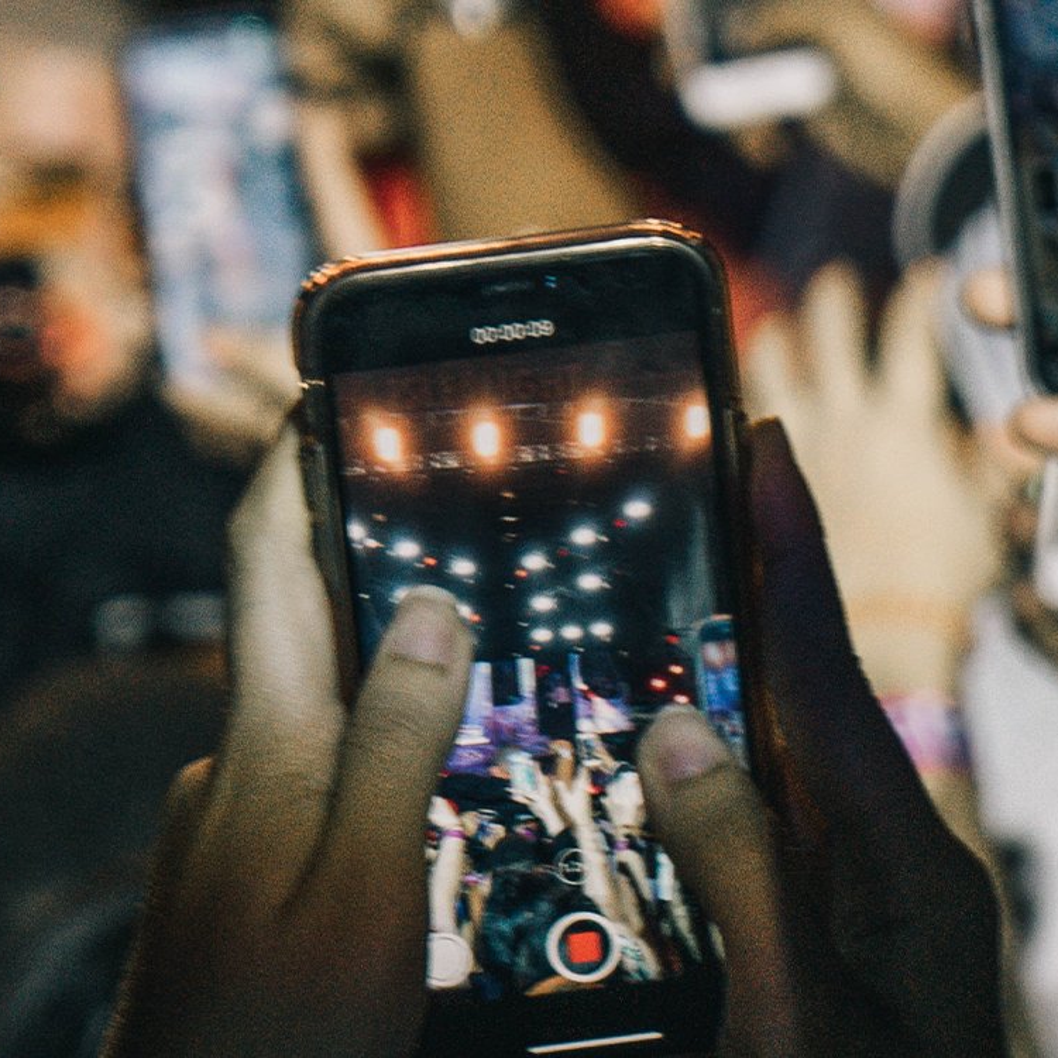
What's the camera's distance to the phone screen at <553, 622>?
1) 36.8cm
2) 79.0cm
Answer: 1)
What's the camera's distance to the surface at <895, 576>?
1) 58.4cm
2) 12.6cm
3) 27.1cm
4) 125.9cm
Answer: 1)
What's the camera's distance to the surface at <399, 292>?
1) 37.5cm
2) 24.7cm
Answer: 1)
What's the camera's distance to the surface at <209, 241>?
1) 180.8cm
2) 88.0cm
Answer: 2)
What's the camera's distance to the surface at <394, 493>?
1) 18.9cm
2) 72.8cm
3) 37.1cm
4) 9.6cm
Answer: 3)
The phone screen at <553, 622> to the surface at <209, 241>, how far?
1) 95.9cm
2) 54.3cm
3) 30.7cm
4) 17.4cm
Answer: 2)
